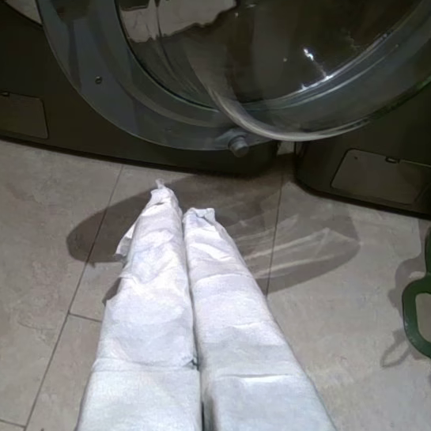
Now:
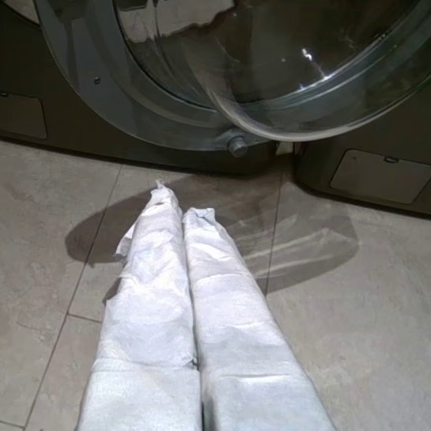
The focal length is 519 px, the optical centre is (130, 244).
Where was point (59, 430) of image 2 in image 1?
[60, 430]
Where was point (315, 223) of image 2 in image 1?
[316, 223]
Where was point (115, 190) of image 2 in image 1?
[116, 190]
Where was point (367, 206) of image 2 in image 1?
[368, 206]
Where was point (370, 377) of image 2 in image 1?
[371, 377]
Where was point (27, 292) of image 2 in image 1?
[28, 291]
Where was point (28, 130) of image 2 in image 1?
[29, 129]
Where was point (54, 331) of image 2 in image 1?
[55, 331]
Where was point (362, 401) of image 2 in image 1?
[363, 401]
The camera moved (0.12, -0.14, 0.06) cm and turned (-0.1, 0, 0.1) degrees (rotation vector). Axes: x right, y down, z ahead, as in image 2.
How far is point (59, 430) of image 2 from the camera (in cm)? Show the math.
In image 1: (60, 430)
Lens distortion: small
With the camera's turn undone = (60, 430) rotated by (0.1, 0, -0.1) degrees = (60, 429)
Disparity in x = 60 − 59 = 1 px, too small to triangulate
Depth by eye ≈ 85.4 cm
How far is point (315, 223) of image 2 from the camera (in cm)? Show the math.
In image 1: (316, 223)
Lens distortion: small
With the camera's turn undone = (316, 223) rotated by (0.1, 0, -0.1) degrees = (316, 222)
Disparity in x = 316 − 315 = 1 px, too small to triangulate
Depth by eye ≈ 108.6 cm
